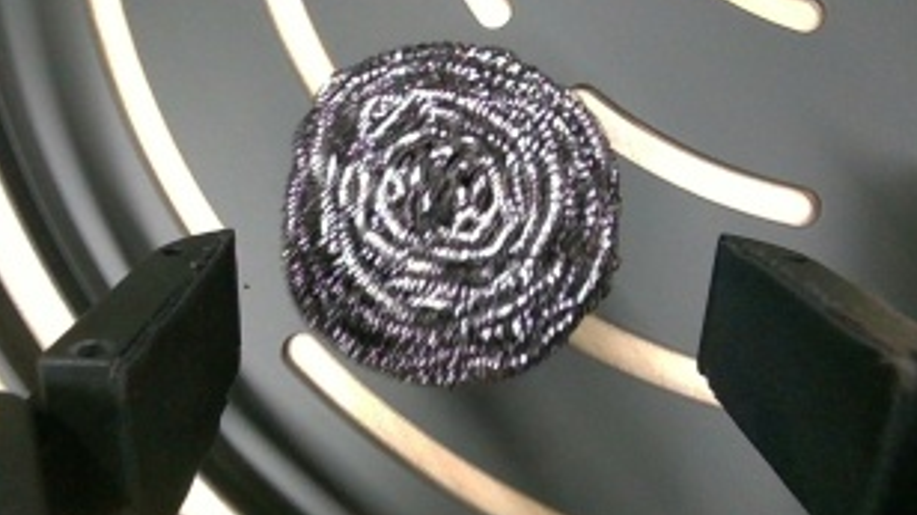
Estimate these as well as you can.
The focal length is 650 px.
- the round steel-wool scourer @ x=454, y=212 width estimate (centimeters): 5.4
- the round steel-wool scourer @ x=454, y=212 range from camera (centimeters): 10.1
